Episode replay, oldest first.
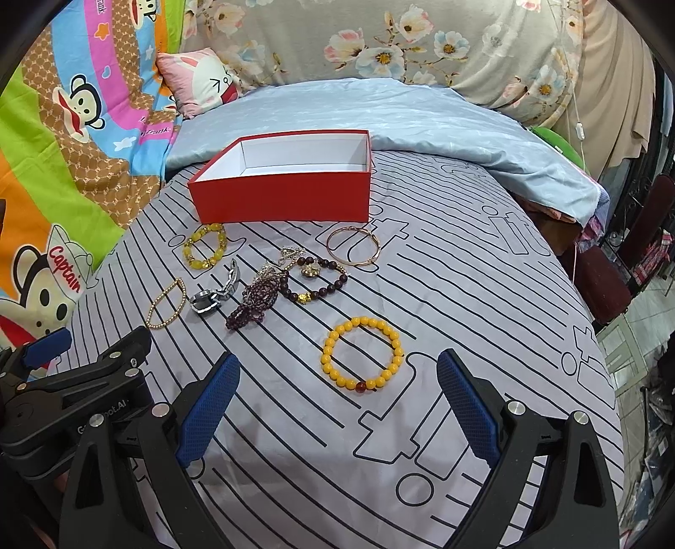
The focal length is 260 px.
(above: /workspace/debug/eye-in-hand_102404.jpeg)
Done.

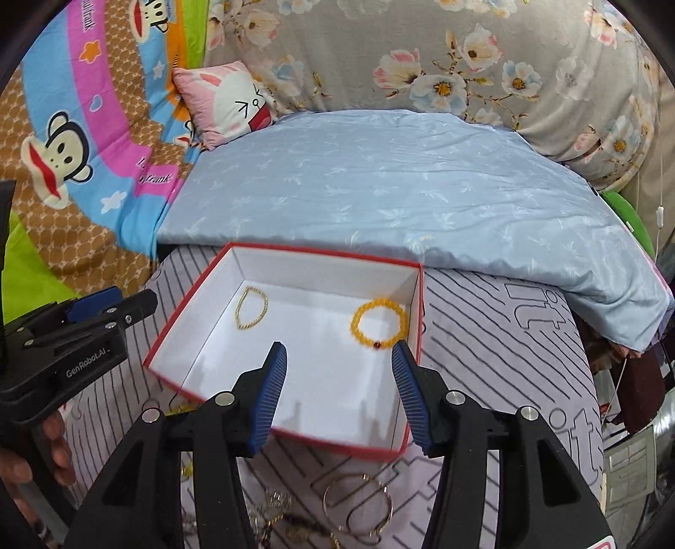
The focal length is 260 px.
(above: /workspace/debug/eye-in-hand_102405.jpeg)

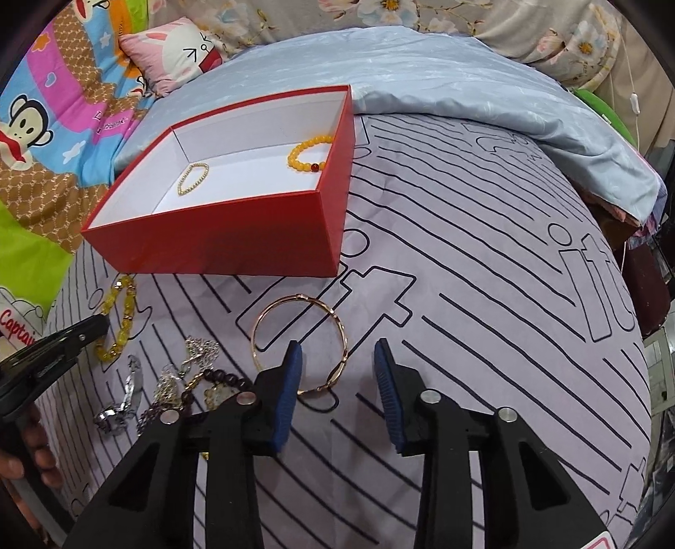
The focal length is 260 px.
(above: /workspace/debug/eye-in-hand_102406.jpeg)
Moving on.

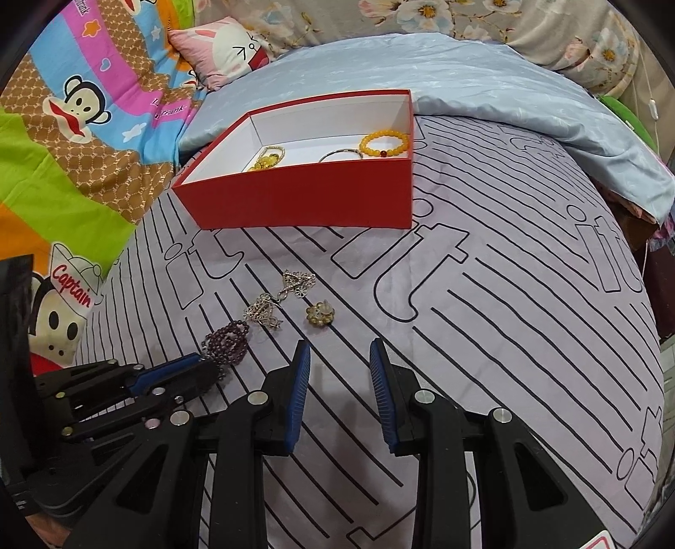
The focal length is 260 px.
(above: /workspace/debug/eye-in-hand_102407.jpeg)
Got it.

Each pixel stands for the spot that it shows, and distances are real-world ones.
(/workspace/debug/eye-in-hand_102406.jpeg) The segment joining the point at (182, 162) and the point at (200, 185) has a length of 7.6 cm.
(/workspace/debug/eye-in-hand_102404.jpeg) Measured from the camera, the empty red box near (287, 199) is 28.5 cm away.
